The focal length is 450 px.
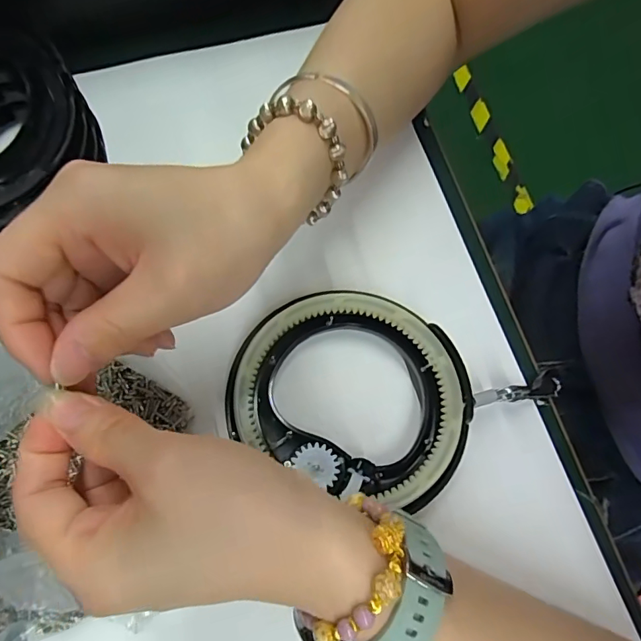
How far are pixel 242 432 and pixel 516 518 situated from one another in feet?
0.516

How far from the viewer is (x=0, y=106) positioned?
11.52 inches

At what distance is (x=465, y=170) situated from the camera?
1322 mm

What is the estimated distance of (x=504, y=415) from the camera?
27.1 cm

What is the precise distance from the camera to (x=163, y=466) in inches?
5.03

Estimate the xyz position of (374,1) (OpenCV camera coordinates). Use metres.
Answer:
(0.026, -0.164, 0.264)

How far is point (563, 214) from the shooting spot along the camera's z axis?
0.416 meters

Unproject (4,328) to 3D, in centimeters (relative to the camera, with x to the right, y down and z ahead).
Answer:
(-9.9, 0.3, 13.3)

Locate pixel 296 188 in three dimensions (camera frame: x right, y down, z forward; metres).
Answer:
(-0.010, -0.051, 0.187)

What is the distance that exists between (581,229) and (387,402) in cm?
24.1

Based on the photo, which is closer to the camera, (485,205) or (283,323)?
(283,323)

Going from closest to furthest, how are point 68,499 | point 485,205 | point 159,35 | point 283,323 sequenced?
point 68,499
point 283,323
point 159,35
point 485,205

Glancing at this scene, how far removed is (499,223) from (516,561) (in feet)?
1.040

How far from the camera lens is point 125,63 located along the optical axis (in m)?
0.340

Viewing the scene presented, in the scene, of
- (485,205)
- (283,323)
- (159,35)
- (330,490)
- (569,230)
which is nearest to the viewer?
(330,490)

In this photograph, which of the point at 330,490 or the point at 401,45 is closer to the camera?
the point at 330,490

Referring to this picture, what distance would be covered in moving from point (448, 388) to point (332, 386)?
0.221 feet

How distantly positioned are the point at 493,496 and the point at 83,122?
0.329 m

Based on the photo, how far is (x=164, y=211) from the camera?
0.149m

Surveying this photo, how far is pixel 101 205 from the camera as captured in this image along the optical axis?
13.9 cm

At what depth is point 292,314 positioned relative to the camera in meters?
0.262

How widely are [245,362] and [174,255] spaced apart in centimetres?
10.9
